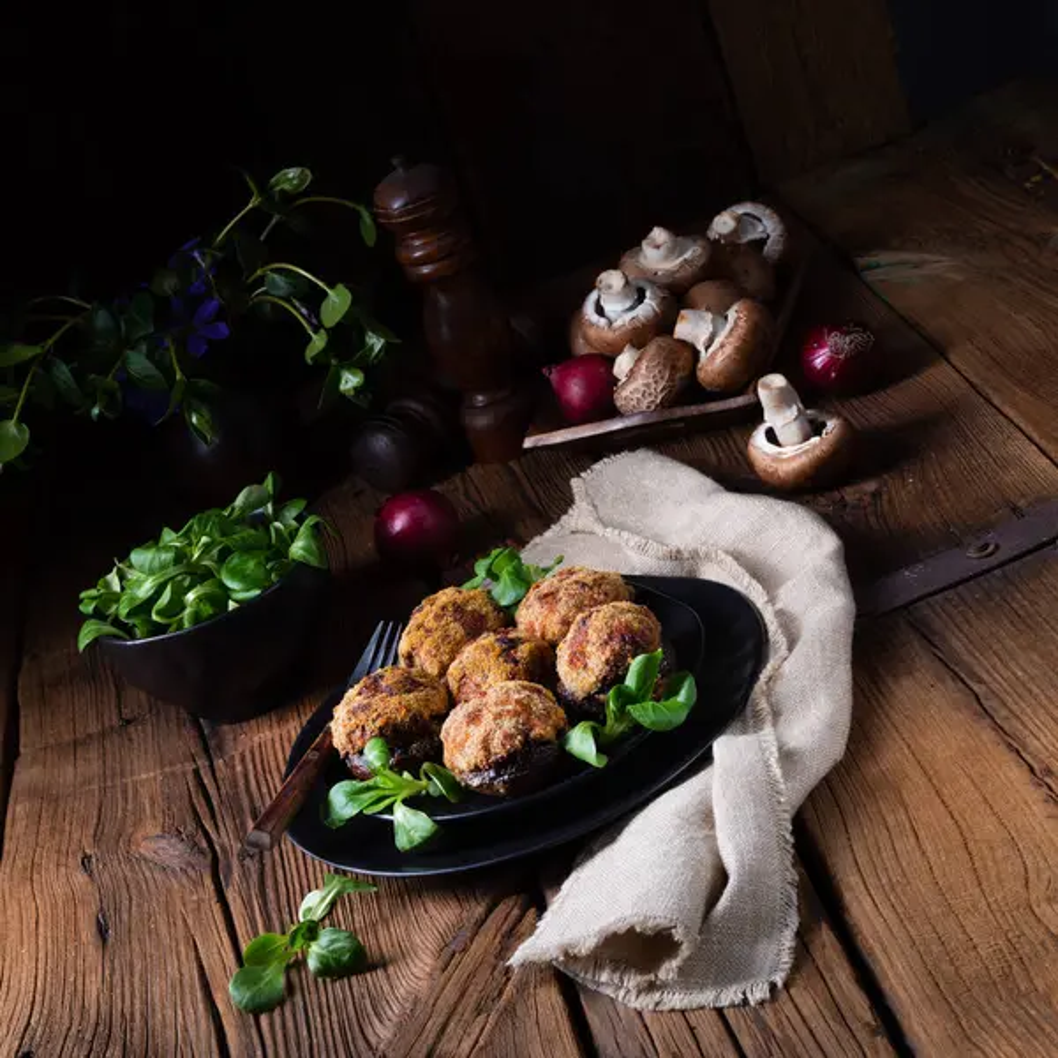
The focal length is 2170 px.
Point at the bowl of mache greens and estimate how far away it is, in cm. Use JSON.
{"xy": [214, 607], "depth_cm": 116.5}
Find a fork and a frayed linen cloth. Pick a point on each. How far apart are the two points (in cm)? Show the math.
Fork: at (320, 746), depth ≈ 107.3 cm
Frayed linen cloth: at (771, 757), depth ≈ 101.4 cm
Gap in the image plane ≈ 21.7 cm
Depth gap = 107.3 - 101.4 = 5.9 cm
Straight-line distance = √(gap in the image plane² + depth gap²) = √(21.7² + 5.9²) = 22.5 cm
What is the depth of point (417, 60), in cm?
159.1
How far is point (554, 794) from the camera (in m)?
1.011
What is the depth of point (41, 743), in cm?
128.0
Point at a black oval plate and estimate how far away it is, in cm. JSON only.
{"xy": [595, 796], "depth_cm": 102.6}
